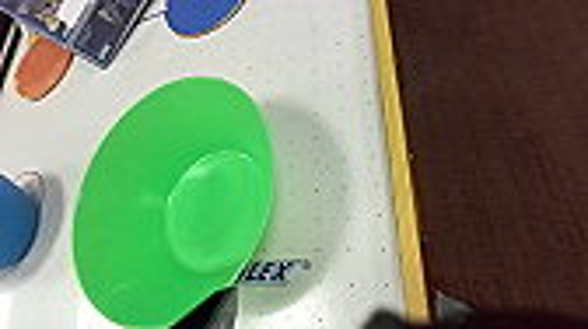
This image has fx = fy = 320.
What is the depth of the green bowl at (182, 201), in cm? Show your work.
Actual span ≈ 17.6 cm
Endpoints: (78, 201), (271, 201)
Apparent span = 271 − 78 = 193 px
Distance from the camera = focal length × actual span / apparent span = 320 × 17.6 / 193 = 29.2 cm
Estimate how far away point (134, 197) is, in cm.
31.0
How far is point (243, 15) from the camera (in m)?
0.378
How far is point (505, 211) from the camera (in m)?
0.851
